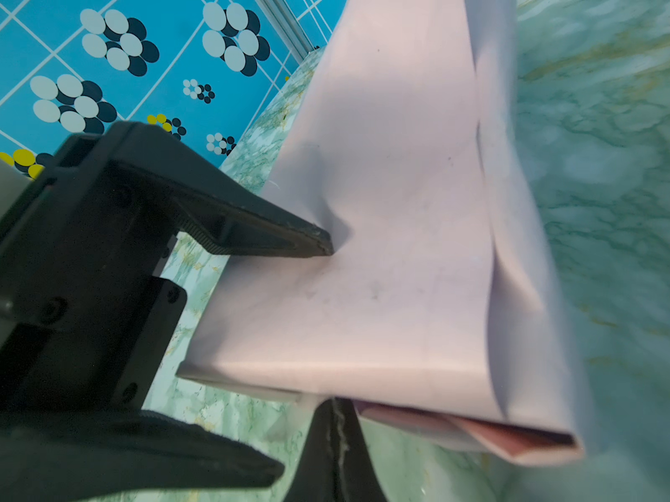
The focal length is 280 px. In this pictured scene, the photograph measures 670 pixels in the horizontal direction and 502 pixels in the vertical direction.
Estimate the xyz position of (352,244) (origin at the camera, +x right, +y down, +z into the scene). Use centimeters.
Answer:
(0.7, -0.2, 10.3)

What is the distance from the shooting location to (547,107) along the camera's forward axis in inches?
6.82

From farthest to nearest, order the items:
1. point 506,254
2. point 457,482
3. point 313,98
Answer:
point 313,98 → point 457,482 → point 506,254

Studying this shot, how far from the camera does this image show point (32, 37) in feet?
1.51

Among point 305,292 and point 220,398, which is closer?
point 305,292

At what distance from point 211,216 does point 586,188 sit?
0.17 m

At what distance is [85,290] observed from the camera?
0.299ft

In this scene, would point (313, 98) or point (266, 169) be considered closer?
point (313, 98)

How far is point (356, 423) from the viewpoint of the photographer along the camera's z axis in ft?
0.25

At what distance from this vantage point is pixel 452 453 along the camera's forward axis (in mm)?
118

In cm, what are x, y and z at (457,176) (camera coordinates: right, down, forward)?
(3.8, -2.2, 8.7)

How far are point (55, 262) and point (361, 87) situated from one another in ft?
0.46

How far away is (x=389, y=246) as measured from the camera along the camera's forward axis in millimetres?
90

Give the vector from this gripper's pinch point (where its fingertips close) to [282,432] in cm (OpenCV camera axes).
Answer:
(-3.0, 5.5, 7.7)

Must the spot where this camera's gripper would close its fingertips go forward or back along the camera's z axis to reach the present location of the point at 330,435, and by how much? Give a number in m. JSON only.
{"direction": "back", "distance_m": 0.022}

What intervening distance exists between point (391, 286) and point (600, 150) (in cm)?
14.6

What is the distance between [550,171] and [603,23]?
0.387ft

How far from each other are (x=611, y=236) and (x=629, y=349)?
4.6cm

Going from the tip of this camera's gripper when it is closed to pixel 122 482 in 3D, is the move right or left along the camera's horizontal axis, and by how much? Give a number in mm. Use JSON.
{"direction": "left", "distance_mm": 53}

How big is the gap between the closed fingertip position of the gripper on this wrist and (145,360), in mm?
79

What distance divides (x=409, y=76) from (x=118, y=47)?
664 mm

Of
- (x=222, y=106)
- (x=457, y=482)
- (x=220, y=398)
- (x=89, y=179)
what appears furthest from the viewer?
(x=222, y=106)

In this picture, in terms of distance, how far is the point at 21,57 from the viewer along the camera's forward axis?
46.1 centimetres

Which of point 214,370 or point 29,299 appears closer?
point 29,299

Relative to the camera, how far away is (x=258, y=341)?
0.304 feet

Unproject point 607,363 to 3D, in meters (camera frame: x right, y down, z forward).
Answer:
(0.099, 0.039, 0.104)

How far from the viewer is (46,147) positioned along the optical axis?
510 millimetres
